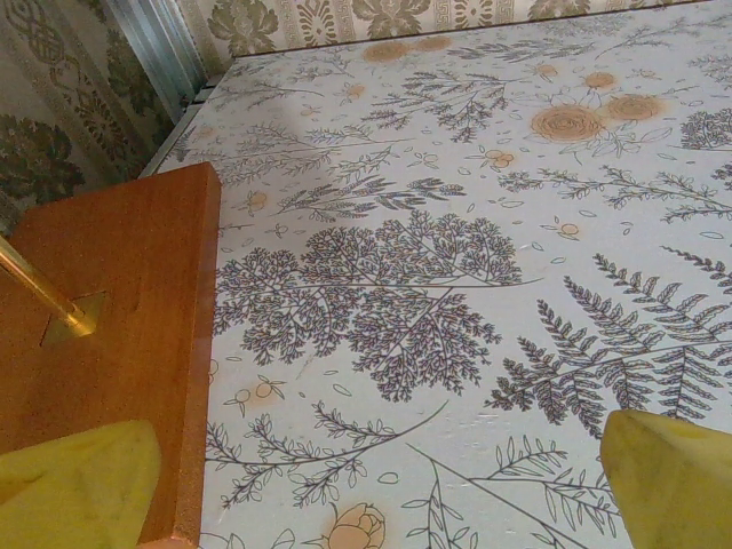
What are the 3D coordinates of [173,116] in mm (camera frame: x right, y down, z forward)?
(-203, -164, 456)

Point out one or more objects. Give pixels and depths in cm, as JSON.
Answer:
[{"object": "brass rod", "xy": [40, 292], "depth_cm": 18.9}]

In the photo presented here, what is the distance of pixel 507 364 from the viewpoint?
6.86 inches

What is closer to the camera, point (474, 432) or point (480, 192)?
point (474, 432)

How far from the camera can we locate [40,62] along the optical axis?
1.052 feet

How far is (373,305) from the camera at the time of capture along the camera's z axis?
204 mm

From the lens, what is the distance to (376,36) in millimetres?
413

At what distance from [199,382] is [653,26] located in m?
0.39

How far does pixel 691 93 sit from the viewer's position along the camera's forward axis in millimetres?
269

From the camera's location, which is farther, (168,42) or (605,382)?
(168,42)

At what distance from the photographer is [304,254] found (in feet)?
0.77

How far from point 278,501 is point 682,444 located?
127 mm

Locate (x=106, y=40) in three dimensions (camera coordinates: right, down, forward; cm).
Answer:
(-22.6, -20.1, 37.8)

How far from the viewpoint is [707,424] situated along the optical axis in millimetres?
147

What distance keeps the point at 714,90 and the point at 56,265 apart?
392mm

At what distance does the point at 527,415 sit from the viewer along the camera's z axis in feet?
0.52

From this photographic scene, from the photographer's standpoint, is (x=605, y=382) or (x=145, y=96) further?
(x=145, y=96)

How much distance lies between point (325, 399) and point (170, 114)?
1.304 ft
